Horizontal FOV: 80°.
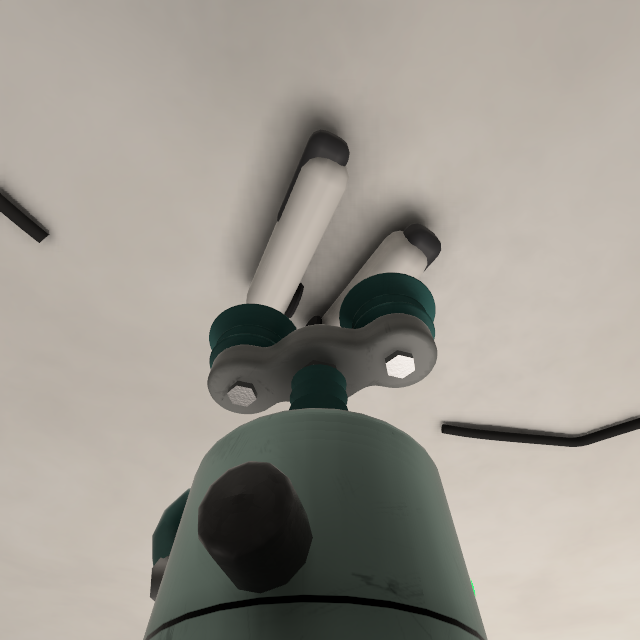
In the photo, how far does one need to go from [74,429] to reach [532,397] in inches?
23.47

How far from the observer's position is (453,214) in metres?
0.349

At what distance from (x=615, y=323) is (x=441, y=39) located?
33.8 centimetres

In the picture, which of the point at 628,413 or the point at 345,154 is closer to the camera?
the point at 345,154

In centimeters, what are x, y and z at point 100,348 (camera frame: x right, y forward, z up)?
(-25.3, 43.6, -3.3)

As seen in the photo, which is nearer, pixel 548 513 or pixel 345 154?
pixel 345 154

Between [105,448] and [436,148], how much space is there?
55.4 centimetres

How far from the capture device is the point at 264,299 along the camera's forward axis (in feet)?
1.114

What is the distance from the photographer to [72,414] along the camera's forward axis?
0.493 m

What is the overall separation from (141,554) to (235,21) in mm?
801

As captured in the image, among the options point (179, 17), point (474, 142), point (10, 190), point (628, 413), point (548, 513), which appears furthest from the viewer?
point (548, 513)

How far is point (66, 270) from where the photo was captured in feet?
1.258

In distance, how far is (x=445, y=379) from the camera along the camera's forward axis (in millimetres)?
454

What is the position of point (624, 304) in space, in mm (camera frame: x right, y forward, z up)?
(319, 397, 16)

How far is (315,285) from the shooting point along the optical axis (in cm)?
38.9

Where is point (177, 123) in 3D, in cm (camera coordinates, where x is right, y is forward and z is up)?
(-11.7, 31.1, 16.2)

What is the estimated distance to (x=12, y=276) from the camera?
38.8 centimetres

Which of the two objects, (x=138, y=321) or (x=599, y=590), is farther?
(x=599, y=590)

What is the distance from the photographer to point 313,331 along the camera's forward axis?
0.361 feet

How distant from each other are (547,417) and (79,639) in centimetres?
114.1

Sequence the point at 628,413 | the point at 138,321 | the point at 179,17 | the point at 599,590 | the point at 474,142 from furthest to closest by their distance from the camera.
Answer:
the point at 599,590, the point at 628,413, the point at 138,321, the point at 474,142, the point at 179,17

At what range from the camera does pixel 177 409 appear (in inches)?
19.15

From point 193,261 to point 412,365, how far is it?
12.49 inches
